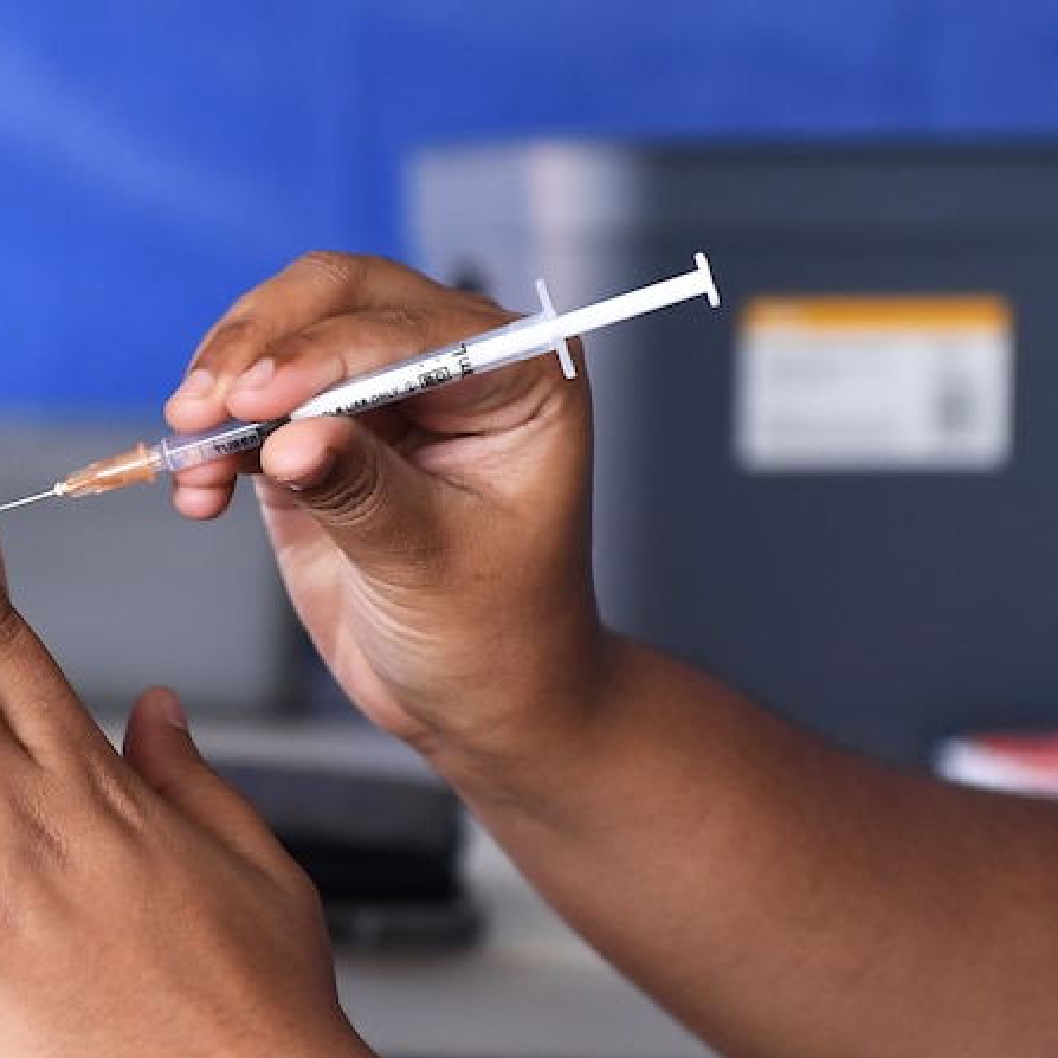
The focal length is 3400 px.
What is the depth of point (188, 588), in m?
1.231
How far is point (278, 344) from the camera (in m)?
0.663
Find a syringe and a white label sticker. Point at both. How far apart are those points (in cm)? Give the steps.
Syringe: pixel (386, 386), depth ~ 65.8 cm
White label sticker: pixel (874, 384), depth ~ 110.3 cm
Offset in the image plane ~ 19.7 cm
Depth offset = 110.3 - 65.8 = 44.5 cm
Distance = sqrt(offset in the image plane**2 + depth offset**2) = sqrt(19.7**2 + 44.5**2) = 48.7 cm
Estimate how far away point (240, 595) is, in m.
1.230
